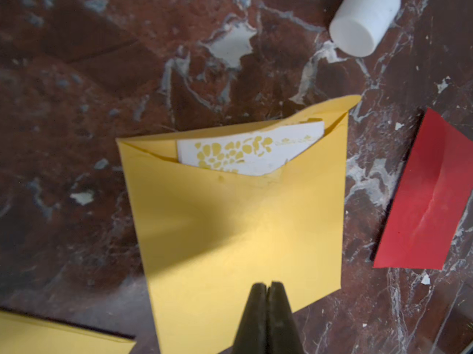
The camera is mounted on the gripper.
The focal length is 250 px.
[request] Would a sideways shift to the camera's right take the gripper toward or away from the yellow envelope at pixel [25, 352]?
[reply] Away from.
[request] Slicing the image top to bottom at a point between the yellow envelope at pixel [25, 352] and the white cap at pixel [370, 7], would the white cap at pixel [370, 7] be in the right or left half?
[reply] Right.
